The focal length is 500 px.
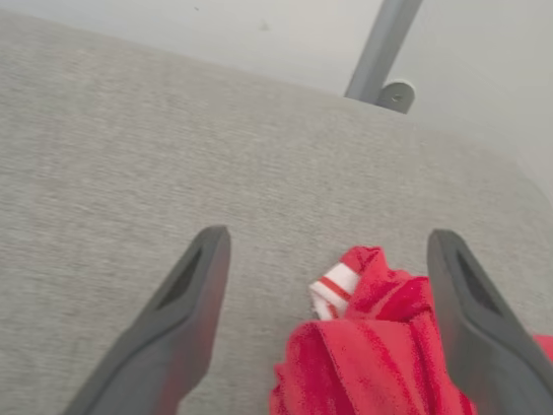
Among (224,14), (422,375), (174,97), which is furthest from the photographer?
(224,14)

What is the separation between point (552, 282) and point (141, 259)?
0.242 metres

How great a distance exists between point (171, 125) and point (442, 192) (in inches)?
7.12

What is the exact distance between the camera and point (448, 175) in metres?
0.350

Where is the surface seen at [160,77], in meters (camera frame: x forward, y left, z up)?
(0.331, 0.076, 0.085)

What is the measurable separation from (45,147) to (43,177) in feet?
0.070

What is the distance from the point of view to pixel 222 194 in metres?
0.273

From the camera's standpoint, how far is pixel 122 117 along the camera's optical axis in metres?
0.294

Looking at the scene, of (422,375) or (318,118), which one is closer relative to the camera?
(422,375)

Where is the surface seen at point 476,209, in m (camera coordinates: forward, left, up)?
(0.332, -0.134, -0.002)

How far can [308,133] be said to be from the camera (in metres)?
0.333

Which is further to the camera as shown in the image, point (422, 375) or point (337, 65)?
point (337, 65)

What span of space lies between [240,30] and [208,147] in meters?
0.234

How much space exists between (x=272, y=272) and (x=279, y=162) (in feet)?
0.261

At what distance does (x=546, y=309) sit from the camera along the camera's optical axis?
0.934 feet

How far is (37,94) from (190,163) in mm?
96

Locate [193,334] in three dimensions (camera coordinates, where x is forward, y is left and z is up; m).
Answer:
(0.092, 0.014, -0.022)

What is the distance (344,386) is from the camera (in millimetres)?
159

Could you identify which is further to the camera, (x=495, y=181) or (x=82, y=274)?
(x=495, y=181)

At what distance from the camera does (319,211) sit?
11.23 inches

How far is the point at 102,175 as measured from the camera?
0.853 feet

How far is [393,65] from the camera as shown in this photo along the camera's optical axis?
58.9 centimetres

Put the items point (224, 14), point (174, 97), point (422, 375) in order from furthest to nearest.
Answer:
point (224, 14) > point (174, 97) > point (422, 375)
